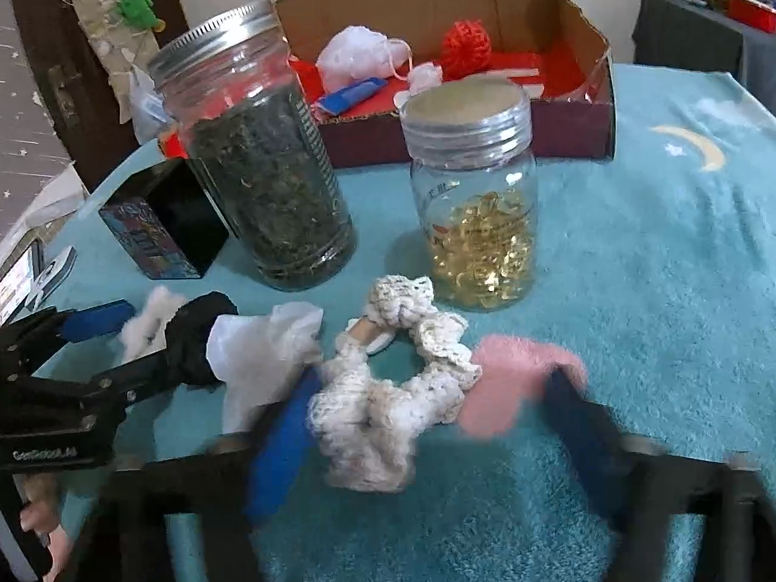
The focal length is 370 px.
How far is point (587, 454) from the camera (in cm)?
7.8
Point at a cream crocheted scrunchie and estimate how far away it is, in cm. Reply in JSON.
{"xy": [366, 422], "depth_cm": 9.8}
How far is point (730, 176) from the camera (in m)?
0.173
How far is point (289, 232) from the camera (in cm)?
15.2
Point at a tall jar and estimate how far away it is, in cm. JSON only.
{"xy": [226, 81], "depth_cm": 10.2}
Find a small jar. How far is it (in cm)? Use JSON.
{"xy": [466, 129], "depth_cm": 9.4}
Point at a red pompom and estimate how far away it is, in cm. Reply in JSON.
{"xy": [466, 45], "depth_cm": 30.6}
